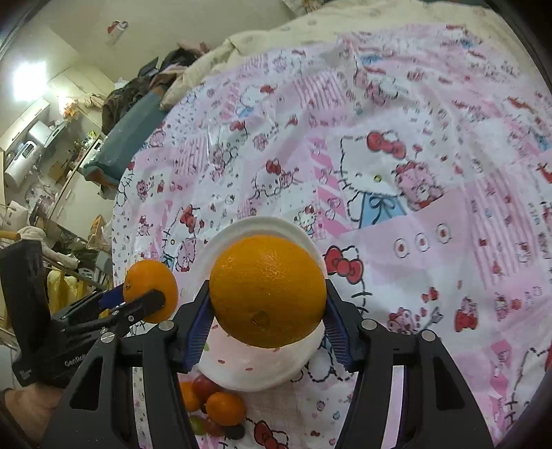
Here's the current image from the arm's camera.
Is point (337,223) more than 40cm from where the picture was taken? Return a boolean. false
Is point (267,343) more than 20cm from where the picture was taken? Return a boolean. false
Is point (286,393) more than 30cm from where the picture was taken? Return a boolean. false
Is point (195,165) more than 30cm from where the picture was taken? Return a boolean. true
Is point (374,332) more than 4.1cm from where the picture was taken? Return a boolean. true
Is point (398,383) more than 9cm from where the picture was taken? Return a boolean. true
